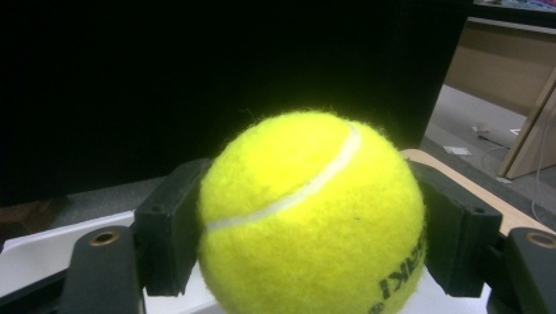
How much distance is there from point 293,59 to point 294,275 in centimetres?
109.5

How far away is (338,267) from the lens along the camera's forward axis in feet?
0.218

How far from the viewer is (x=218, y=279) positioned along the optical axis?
0.252 feet

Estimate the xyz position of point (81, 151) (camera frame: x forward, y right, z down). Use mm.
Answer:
(1024, -707, -21)

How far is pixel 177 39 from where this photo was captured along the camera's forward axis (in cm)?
90.2

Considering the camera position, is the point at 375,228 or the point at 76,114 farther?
the point at 76,114

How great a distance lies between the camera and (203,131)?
1.134m

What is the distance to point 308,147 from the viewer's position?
7.5 centimetres

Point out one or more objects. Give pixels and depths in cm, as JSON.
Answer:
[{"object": "tennis ball", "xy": [312, 216], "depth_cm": 6.6}]

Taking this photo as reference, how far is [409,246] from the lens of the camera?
0.075 metres

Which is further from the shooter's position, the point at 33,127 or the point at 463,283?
the point at 33,127

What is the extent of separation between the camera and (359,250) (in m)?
0.068

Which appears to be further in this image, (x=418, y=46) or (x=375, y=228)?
(x=418, y=46)

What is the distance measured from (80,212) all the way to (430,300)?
137.8 centimetres

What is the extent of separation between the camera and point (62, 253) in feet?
0.676

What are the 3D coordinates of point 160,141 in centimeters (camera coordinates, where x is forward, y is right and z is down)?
(109.8, -45.0, -5.7)

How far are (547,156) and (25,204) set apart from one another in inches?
96.99
